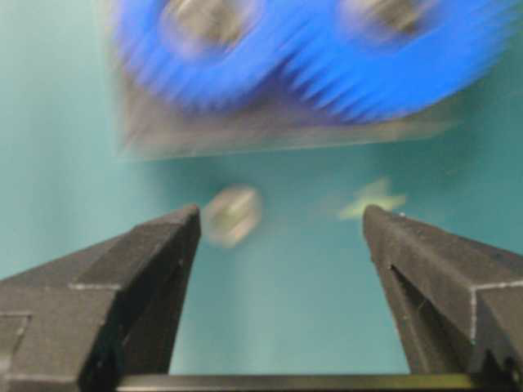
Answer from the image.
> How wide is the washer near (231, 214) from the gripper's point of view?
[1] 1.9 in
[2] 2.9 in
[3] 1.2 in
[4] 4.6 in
[3] 1.2 in
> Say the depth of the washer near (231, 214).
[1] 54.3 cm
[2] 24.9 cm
[2] 24.9 cm
